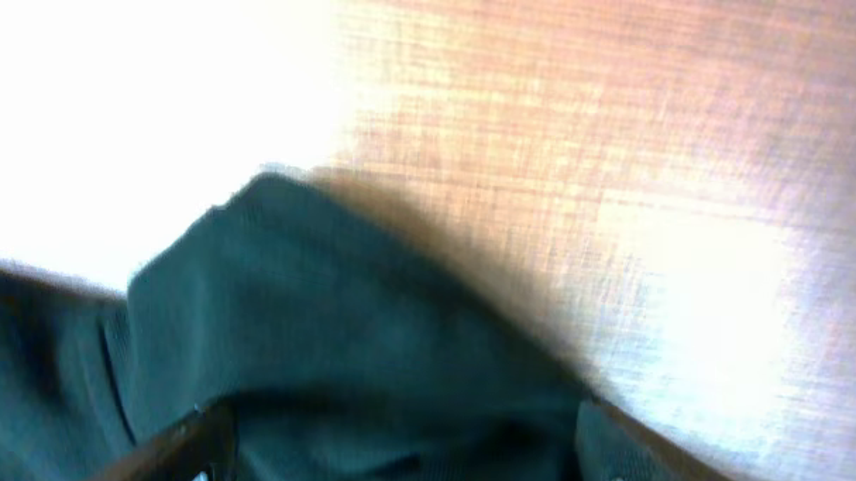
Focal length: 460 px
From the viewpoint of this photo, the garment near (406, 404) is 12 cm away.
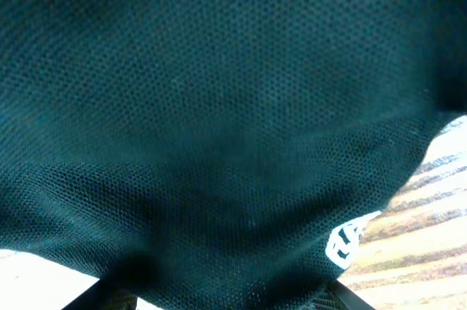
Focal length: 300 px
From the viewpoint of this photo, the black fabric near (167, 134) is 7 cm away.
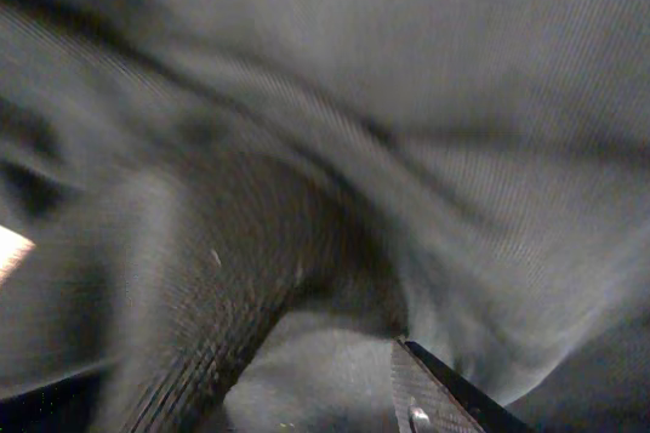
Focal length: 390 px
From the viewpoint of this photo, the garment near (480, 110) is 9 cm away.
